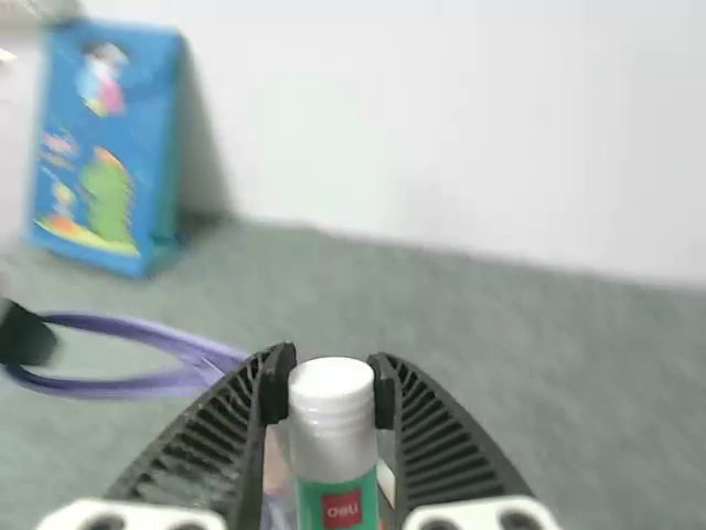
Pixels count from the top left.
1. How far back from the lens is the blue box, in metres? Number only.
0.561
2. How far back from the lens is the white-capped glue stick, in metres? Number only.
0.113
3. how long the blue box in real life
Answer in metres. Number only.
0.269
